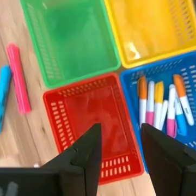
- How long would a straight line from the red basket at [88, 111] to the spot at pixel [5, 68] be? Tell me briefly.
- The distance is about 0.159 m.
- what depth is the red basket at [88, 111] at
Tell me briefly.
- Estimated at 0.310 m.
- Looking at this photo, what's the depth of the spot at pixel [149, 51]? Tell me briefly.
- 0.292 m.
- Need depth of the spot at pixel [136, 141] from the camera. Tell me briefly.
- 0.248 m from the camera.
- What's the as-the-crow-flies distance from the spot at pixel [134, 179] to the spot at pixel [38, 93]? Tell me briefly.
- Roughly 0.228 m.
